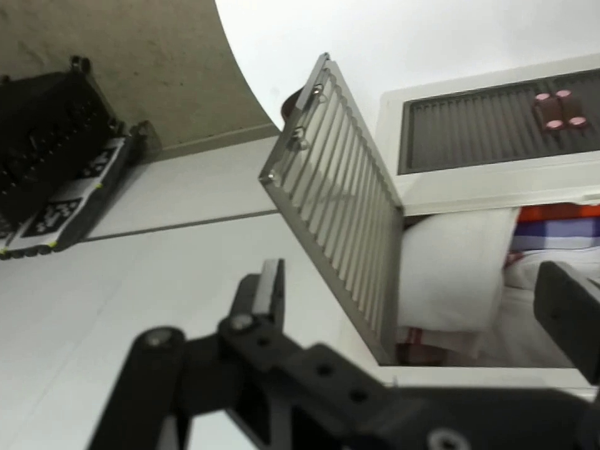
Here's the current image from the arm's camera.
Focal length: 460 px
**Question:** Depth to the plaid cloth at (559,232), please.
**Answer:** 498 millimeters

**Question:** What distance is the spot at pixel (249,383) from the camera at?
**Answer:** 117 millimeters

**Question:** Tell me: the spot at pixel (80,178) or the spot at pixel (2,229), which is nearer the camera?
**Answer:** the spot at pixel (2,229)

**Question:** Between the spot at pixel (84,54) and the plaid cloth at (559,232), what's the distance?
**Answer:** 1828 millimeters

